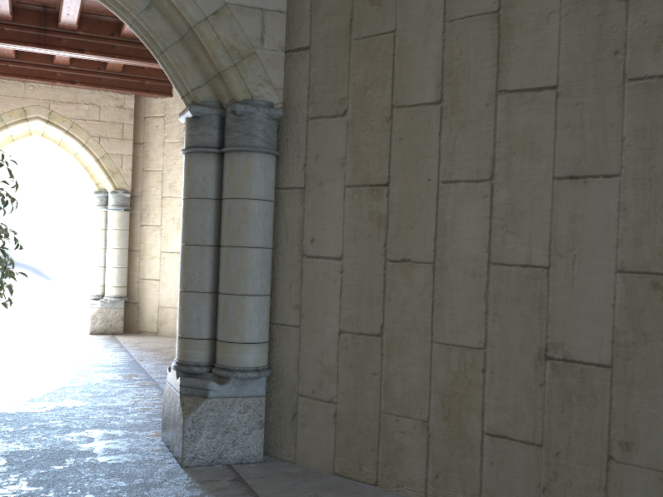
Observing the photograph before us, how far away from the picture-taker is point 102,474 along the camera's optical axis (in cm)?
327

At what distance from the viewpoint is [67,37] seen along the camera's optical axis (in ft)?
23.7

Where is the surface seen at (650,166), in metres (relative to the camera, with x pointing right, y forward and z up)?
(1.11, 2.61, 0.29)

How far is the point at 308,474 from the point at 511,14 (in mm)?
2189

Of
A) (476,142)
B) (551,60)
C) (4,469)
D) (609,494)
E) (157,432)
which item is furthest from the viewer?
(157,432)

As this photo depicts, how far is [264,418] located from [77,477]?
2.95 ft

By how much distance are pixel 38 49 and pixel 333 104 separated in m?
4.78

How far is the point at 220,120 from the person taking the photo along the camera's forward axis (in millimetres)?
3657

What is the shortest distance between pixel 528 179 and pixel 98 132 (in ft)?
23.1

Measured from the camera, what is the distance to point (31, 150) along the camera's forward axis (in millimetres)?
10314

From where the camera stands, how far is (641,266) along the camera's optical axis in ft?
8.57

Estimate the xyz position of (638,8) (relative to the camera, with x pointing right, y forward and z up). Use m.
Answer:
(1.08, 2.66, 0.84)

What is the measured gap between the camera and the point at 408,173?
3242 mm

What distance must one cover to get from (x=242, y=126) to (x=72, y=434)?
193 centimetres

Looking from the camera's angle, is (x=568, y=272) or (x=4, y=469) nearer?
(x=568, y=272)

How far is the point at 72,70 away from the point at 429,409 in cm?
706

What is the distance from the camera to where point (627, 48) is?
2.68 meters

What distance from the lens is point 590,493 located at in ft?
8.79

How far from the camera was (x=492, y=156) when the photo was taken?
299 cm

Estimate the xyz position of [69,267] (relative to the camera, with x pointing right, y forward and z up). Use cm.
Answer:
(-376, 1050, -28)

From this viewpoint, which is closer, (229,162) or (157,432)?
(229,162)

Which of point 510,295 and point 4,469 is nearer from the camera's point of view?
point 510,295

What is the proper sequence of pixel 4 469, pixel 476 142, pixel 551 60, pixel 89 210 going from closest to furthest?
pixel 551 60, pixel 476 142, pixel 4 469, pixel 89 210
